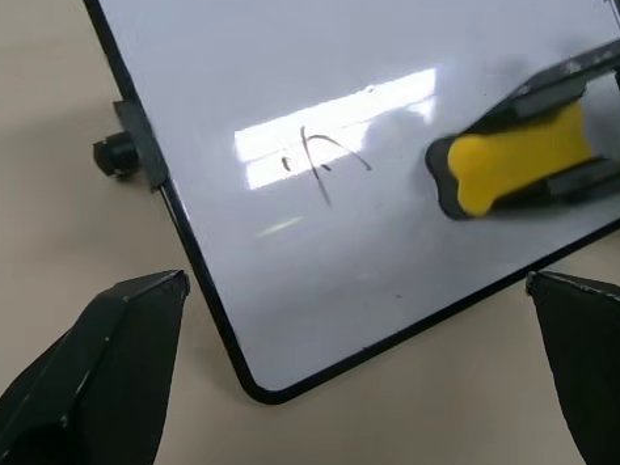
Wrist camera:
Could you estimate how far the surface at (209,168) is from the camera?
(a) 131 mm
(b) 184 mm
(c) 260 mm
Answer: (b)
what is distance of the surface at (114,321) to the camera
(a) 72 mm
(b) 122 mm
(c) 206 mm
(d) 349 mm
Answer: (a)
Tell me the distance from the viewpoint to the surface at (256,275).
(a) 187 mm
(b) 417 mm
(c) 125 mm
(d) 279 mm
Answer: (a)
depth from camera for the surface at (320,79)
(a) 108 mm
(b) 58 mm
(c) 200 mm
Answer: (c)
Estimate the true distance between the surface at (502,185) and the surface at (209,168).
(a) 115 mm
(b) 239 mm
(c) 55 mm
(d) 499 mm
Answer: (a)
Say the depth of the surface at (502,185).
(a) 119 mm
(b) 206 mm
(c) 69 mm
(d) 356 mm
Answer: (b)
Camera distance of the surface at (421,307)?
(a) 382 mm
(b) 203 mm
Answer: (b)
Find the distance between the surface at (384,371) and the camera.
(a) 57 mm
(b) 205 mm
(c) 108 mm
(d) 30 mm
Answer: (b)
